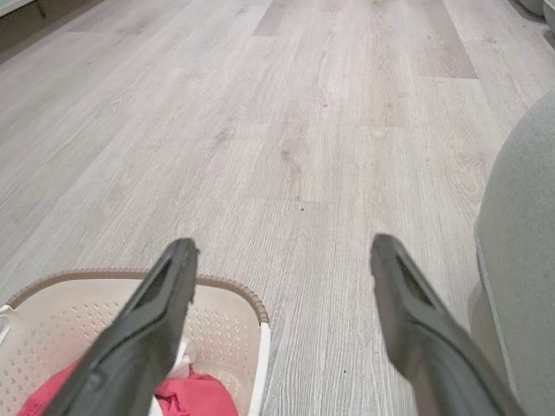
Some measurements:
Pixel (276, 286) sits 0.705 m from the camera.
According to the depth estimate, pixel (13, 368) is 0.496 m from the camera.
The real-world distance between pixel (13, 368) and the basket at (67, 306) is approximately 0.083 m.
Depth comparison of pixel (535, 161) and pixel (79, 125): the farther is pixel (79, 125).
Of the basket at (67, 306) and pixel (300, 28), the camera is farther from pixel (300, 28).
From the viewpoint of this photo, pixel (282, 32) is 1.640 m away.
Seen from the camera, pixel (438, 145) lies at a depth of 0.993 m.
